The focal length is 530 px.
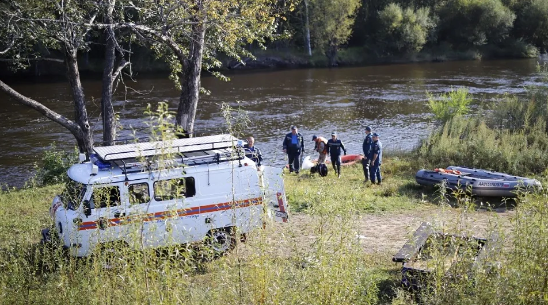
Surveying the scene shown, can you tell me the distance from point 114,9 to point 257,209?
12.1m

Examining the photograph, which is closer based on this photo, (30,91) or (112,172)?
(112,172)

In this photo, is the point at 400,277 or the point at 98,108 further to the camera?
the point at 98,108

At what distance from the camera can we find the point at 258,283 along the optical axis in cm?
551

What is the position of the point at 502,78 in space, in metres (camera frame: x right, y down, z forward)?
(16.73, -5.44, 38.78)

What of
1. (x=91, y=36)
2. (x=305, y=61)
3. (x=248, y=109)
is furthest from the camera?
(x=305, y=61)

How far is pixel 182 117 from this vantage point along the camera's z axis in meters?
16.3

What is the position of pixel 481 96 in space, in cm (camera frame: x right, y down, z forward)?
(1240, -334, 3161)

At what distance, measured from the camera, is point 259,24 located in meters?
15.5

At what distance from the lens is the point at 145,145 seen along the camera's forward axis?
9.06 metres

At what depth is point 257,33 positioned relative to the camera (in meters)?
16.8

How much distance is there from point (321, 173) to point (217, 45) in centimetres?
521

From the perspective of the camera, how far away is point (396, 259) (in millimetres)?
8489

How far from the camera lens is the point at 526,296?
4915mm

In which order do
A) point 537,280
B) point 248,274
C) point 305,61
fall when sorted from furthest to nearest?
point 305,61 → point 248,274 → point 537,280

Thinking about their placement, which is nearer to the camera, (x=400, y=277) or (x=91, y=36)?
(x=400, y=277)

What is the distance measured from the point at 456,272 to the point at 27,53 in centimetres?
1402

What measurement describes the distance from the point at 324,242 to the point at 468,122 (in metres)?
15.5

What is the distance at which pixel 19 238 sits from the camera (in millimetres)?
10416

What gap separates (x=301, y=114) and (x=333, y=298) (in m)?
24.6

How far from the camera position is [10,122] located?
28.1 metres

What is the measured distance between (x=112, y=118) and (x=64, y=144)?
8.51 meters

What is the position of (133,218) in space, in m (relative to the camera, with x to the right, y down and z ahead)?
(-1.27, 0.60, 4.83)
